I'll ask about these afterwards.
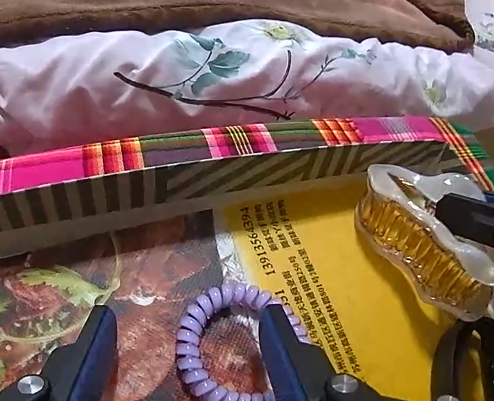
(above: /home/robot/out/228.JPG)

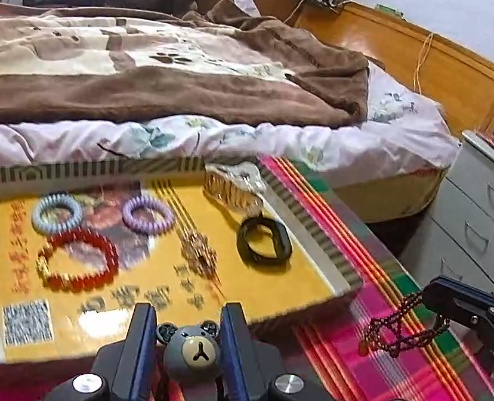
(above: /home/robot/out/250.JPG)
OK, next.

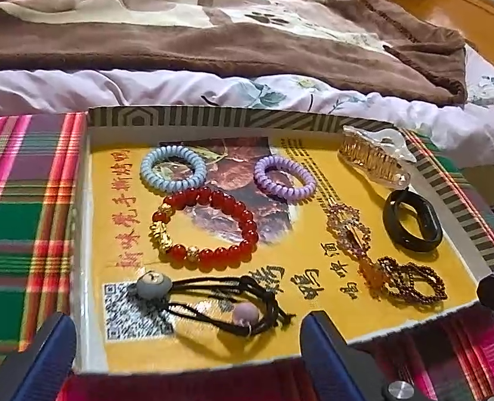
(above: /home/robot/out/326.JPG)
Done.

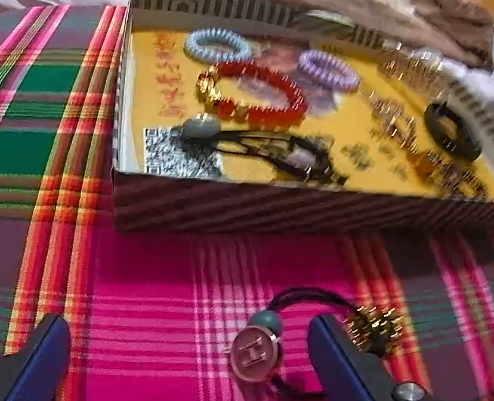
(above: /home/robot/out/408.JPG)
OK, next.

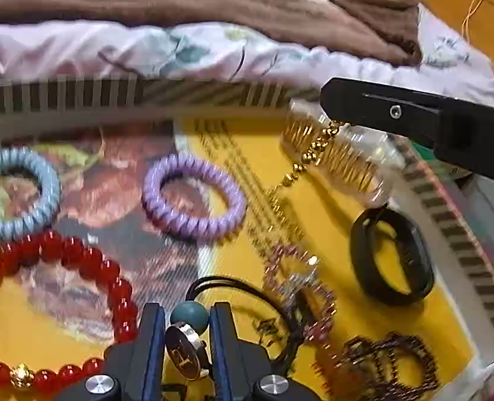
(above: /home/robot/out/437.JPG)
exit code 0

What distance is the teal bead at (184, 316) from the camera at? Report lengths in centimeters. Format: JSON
{"result_cm": 11.9}

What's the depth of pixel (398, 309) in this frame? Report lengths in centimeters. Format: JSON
{"result_cm": 19.3}

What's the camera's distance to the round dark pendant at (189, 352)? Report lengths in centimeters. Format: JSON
{"result_cm": 11.2}

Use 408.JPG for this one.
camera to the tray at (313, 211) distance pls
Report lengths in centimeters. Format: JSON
{"result_cm": 15.7}

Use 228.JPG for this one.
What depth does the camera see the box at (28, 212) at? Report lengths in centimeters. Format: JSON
{"result_cm": 12.4}

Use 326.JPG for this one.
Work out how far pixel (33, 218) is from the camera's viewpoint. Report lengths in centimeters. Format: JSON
{"result_cm": 22.7}

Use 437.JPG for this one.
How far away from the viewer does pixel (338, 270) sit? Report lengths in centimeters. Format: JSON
{"result_cm": 19.5}

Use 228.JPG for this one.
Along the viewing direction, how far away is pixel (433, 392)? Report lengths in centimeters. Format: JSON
{"result_cm": 13.8}

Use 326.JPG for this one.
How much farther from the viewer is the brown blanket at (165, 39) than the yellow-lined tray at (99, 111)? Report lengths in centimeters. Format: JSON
{"result_cm": 38.6}

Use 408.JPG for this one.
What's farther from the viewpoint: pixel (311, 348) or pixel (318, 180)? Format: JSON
{"result": "pixel (318, 180)"}

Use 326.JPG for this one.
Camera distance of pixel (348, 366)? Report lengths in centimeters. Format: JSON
{"result_cm": 8.6}

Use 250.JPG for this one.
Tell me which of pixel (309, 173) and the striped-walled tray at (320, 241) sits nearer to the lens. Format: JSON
{"result": "striped-walled tray at (320, 241)"}

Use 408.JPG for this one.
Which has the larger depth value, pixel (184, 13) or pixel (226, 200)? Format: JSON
{"result": "pixel (184, 13)"}

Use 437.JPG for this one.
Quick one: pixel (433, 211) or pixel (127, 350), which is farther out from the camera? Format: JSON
{"result": "pixel (433, 211)"}

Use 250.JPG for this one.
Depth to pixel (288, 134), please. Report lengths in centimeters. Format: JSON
{"result_cm": 81.9}

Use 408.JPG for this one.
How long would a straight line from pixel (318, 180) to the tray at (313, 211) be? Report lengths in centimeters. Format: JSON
{"result_cm": 3.8}

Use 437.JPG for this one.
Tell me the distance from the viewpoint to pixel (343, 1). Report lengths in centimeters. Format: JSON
{"result_cm": 101.3}

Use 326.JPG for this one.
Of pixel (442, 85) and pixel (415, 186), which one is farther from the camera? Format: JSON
{"result": "pixel (442, 85)"}

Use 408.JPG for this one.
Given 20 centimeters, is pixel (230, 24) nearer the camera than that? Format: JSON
{"result": false}

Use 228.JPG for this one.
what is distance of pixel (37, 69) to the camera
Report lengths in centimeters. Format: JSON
{"result_cm": 29.0}

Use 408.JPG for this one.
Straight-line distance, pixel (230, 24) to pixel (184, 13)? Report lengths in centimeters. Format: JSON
{"result_cm": 4.2}

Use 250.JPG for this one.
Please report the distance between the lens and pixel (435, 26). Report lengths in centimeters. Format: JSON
{"result_cm": 147.4}

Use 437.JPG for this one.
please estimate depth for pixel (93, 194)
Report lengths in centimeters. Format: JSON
{"result_cm": 16.9}

